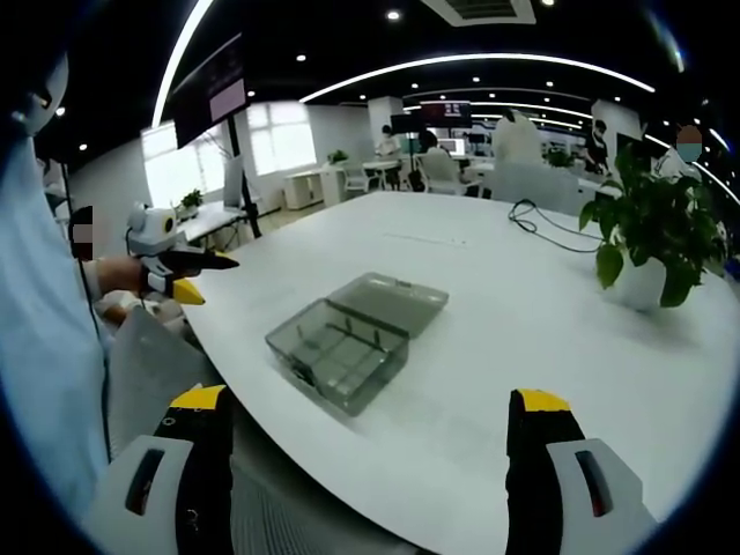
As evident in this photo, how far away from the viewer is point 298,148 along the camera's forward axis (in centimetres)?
475.2

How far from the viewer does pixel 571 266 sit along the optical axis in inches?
17.78

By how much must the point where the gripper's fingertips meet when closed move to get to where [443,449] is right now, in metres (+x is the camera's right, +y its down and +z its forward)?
(0.069, 0.104, 0.074)

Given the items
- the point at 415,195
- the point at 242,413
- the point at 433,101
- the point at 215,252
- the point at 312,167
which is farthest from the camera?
the point at 312,167

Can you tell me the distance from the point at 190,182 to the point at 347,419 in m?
5.002

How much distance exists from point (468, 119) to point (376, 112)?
3635 millimetres

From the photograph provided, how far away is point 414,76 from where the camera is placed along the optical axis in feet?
12.347

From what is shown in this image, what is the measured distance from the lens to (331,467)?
0.640 ft

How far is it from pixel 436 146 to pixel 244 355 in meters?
2.375

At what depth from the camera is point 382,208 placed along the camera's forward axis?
1.027m

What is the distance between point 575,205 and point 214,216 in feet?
5.706

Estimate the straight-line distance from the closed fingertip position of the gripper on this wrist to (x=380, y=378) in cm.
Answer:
14.8

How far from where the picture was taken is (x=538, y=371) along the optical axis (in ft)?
0.826

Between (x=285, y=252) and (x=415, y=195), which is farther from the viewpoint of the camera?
(x=415, y=195)

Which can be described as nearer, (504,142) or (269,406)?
(269,406)

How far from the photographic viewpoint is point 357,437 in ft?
0.738

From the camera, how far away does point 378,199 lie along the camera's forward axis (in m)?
1.214

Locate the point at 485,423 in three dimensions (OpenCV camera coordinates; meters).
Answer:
(0.124, 0.151, 0.214)

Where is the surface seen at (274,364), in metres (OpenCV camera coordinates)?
(-0.142, 0.118, 0.329)

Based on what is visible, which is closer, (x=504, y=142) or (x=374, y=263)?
(x=374, y=263)

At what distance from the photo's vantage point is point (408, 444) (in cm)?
21.1

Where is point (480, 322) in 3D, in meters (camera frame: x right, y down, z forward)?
(0.172, 0.059, 0.356)

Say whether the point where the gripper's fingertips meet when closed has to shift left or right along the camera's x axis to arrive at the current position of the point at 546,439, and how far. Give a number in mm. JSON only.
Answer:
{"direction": "right", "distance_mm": 58}

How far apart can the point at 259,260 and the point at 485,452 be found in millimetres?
718

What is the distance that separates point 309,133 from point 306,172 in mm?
1420

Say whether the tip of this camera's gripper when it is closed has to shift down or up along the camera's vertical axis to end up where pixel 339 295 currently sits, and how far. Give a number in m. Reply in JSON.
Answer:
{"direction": "up", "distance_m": 0.043}

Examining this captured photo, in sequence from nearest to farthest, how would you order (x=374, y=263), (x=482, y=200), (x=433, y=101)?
(x=374, y=263) → (x=482, y=200) → (x=433, y=101)
